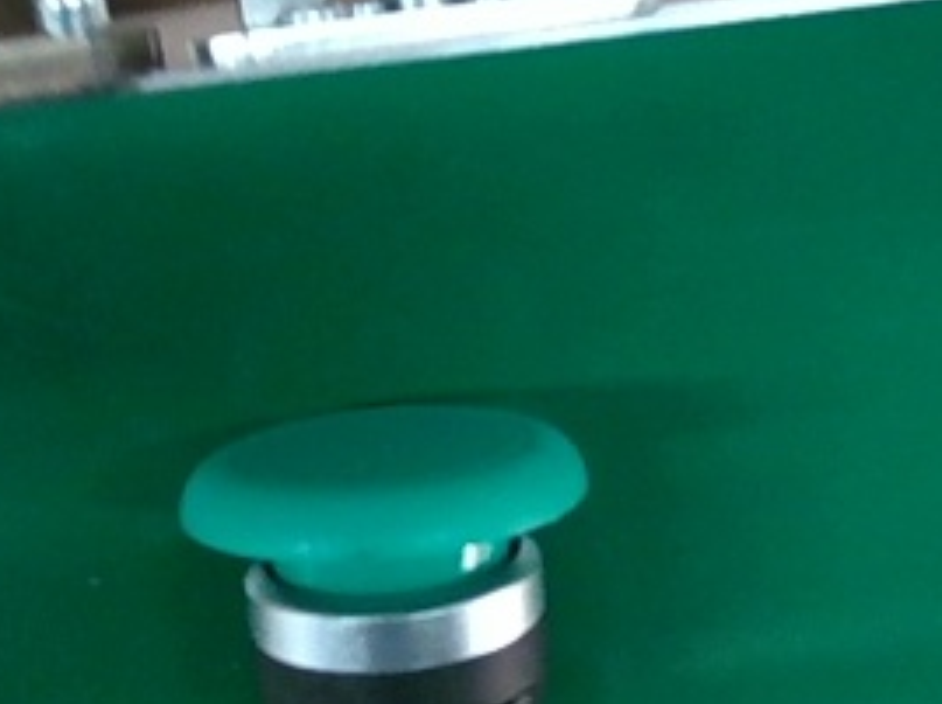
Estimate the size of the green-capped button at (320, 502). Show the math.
Actual size: about 3.9 cm
Endpoints: (183, 502), (576, 502)
Apparent size = 576 - 183 = 393 px
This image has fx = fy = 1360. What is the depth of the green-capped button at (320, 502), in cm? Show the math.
Distance = focal length * actual size / apparent size = 1360 * 3.9 / 393 = 13.5 cm
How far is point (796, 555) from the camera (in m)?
0.157
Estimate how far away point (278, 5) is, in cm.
20.0
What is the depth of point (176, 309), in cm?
14.5
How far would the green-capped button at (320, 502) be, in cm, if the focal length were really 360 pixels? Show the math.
Distance = focal length * actual size / apparent size = 360 * 3.9 / 393 = 3.6 cm
